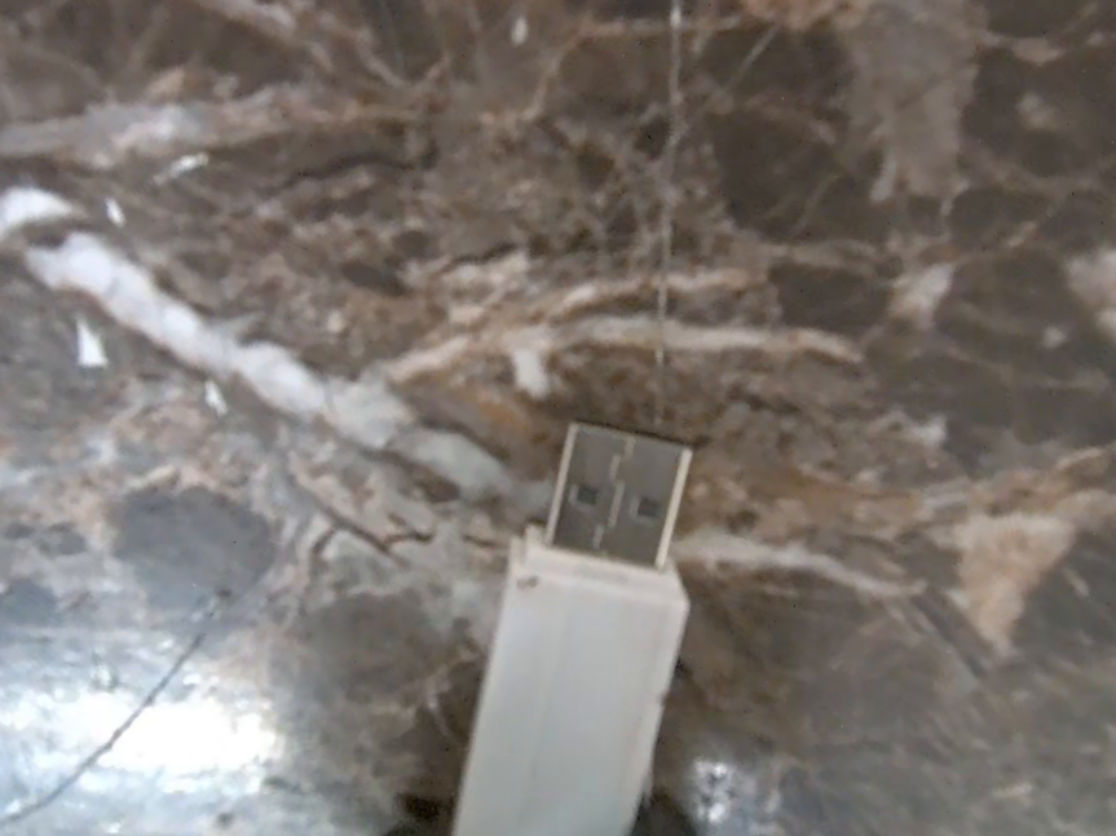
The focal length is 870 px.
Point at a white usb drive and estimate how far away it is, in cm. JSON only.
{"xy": [594, 593], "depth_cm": 8.5}
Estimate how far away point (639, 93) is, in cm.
8.2
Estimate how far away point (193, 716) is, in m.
0.093
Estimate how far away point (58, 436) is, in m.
0.087
